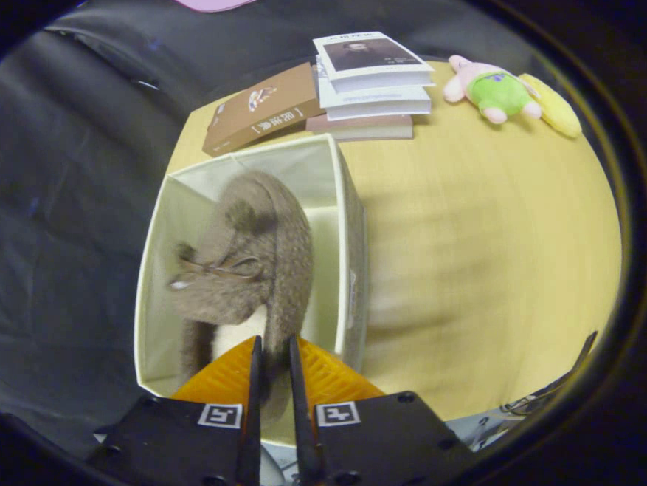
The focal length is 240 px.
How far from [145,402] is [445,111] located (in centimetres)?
54.7

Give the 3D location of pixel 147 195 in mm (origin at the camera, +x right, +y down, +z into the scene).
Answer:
(-576, -190, 635)

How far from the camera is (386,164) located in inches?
13.87

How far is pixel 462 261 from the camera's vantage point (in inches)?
11.08

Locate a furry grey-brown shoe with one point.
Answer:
(250,261)

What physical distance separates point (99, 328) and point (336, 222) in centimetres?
70.5

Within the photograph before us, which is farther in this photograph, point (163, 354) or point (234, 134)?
point (234, 134)

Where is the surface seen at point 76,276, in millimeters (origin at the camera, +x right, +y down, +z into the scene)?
(-635, 101, 376)

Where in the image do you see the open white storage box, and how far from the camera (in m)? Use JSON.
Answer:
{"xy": [346, 216], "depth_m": 0.159}

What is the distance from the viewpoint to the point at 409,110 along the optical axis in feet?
1.021

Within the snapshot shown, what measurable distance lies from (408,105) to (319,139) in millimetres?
234

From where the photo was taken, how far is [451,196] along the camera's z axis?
0.309 meters

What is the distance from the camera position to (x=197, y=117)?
2.065 ft

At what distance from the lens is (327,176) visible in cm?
25.1

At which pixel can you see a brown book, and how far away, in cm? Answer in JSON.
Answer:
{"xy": [261, 109], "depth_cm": 39.4}

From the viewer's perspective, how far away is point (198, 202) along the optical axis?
0.956ft

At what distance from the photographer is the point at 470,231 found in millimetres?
288

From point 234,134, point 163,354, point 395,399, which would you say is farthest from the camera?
point 234,134

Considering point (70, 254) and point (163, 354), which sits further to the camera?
point (70, 254)

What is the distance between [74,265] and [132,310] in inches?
9.90
